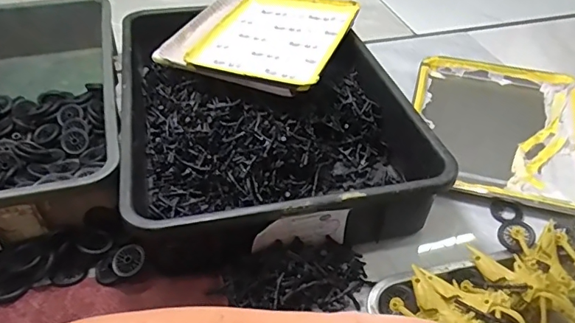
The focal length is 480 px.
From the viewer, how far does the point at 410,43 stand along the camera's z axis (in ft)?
3.24

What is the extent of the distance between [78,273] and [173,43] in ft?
1.32

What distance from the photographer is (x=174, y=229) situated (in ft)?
1.56

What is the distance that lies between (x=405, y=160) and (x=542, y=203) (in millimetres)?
179

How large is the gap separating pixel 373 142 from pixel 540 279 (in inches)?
11.70

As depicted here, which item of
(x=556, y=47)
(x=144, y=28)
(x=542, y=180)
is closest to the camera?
(x=542, y=180)

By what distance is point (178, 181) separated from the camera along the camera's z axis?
617 mm

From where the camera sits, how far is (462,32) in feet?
3.41

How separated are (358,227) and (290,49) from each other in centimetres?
31.0

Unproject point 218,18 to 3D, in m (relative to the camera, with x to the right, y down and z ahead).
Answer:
(-0.117, -0.241, 0.826)

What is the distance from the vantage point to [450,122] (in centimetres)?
77.0

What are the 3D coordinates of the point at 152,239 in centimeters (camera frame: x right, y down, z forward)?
(-13.6, 7.9, 48.0)

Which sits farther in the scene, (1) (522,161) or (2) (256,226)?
(1) (522,161)

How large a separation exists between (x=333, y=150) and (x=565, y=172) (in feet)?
1.06

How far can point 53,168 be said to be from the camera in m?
0.64

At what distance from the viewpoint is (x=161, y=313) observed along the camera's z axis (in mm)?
310

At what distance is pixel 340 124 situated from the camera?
69.4 cm

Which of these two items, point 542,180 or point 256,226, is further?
point 542,180

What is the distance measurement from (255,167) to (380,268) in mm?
199

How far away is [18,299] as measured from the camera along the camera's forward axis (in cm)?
50.1

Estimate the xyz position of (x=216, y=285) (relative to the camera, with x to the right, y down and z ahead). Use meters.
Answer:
(-0.077, 0.135, 0.517)

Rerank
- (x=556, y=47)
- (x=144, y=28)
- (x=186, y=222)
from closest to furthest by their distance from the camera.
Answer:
1. (x=186, y=222)
2. (x=144, y=28)
3. (x=556, y=47)
